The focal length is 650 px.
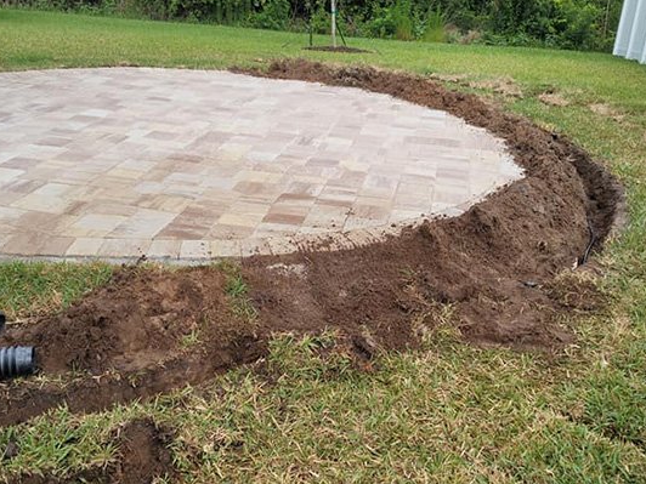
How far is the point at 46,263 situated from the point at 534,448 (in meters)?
2.01

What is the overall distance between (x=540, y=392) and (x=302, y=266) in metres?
1.09

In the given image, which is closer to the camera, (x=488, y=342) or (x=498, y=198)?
(x=488, y=342)

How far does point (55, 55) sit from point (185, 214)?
6.16 meters

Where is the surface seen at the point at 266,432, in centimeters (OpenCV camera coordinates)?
(-16, 53, 182)

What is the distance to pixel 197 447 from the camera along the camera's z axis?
1.75m

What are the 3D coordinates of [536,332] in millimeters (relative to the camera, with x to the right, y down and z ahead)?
(774, 330, 2372)

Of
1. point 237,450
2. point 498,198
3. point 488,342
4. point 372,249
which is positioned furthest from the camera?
point 498,198

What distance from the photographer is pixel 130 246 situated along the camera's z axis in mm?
2881

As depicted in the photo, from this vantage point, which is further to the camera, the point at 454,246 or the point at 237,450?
the point at 454,246

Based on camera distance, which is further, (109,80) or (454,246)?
(109,80)

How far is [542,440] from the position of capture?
5.97 ft

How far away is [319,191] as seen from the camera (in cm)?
368

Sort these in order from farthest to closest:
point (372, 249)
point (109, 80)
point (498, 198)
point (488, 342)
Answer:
point (109, 80)
point (498, 198)
point (372, 249)
point (488, 342)

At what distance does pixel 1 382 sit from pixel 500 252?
2121 millimetres

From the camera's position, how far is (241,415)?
1.89 metres

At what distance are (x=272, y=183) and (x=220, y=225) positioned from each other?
0.70 metres

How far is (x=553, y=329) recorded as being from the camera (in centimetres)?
240

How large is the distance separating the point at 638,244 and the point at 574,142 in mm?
2098

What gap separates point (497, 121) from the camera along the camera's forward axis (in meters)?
5.55

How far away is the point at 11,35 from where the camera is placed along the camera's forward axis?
10346 mm

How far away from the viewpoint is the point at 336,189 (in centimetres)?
371

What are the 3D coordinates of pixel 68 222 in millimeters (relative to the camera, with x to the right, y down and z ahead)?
(-1220, -94, 3101)
